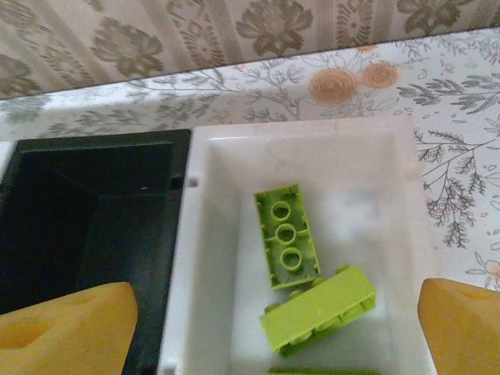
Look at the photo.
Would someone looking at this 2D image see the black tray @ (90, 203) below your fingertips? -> No.
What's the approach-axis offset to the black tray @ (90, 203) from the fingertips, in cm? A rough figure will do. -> About 16 centimeters.
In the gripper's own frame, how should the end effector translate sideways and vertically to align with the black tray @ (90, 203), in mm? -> 144 millimeters left, 61 millimeters down.
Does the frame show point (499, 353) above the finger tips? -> No.
